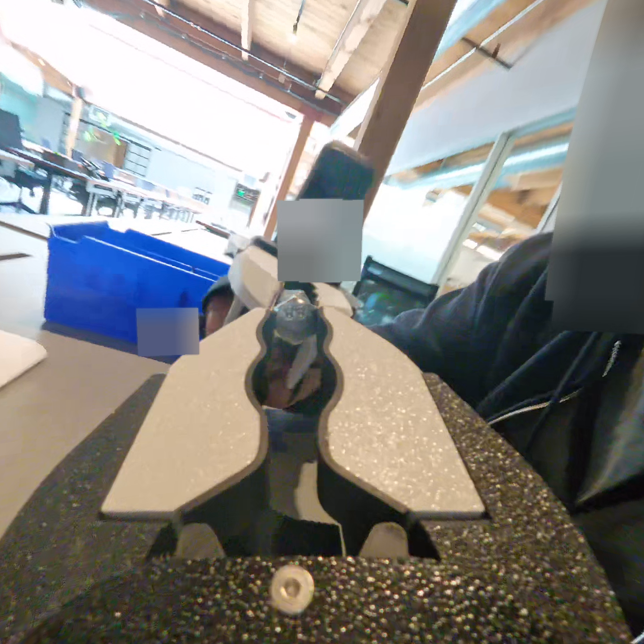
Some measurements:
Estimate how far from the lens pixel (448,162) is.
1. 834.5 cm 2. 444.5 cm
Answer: 2
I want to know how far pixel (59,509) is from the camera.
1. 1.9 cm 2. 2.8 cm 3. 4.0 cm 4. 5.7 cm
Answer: 4
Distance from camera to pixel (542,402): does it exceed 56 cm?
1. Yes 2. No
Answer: 2
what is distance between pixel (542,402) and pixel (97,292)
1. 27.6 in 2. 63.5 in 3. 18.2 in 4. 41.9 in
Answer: 3
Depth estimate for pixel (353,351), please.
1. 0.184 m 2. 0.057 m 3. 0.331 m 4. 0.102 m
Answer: 4
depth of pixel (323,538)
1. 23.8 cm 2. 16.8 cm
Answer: 1
